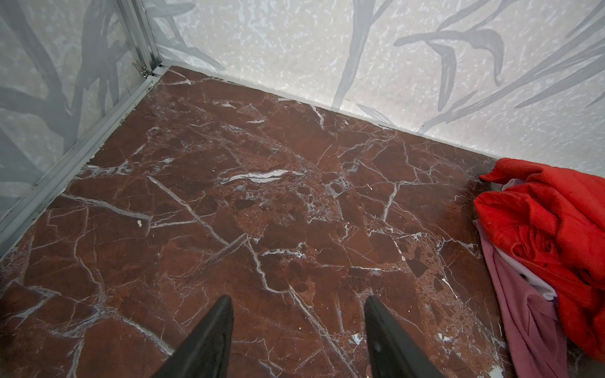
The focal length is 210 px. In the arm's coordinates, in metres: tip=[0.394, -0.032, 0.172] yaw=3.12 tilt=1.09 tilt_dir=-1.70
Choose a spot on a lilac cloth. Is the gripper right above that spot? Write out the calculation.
Lilac cloth: at (536, 339)
Going straight down, the gripper lands at: (266, 331)
Error right in the image ≈ 0.351 m
Error up in the image ≈ -0.007 m
Image right, in the arm's axes = (cos(yaw), sin(yaw)) = (cos(3.12), sin(3.12)) = (-1.000, 0.022)
Image up, in the arm's axes = (-sin(yaw), cos(yaw)) = (-0.022, -1.000)
Move = error right × image right + error up × image up = 0.351 × (-1.000, 0.022) + (-0.007) × (-0.022, -1.000) = (-0.351, 0.015) m
Target = tip + move = (0.394, -0.032) + (-0.351, 0.015) = (0.043, -0.017) m
Length of the move = √((-0.351)² + 0.015²) = 0.351 m
Lined up (within 0.02 m)? 0.351 ≥ 0.02, so no
